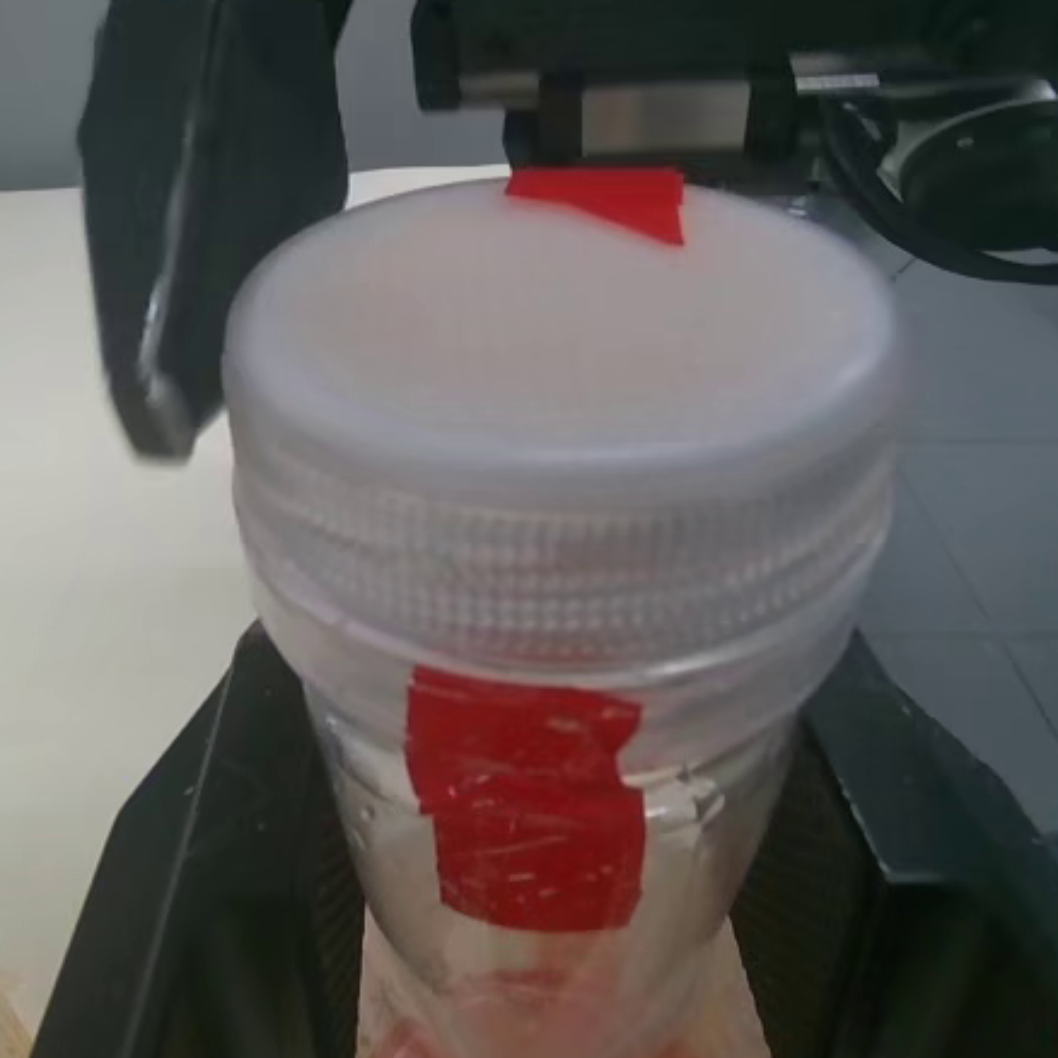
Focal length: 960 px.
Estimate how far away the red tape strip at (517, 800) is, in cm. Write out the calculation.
True size ≈ 1.3 cm
Opposite edges: (421, 800), (641, 800)
Size in the image = 641 - 421 = 220 px
Depth = focal length · true size / size in the image = 960 · 1.3 / 220 = 5.7 cm
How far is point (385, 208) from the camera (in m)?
0.062
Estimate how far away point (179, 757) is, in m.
0.065
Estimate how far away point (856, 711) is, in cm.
6.4
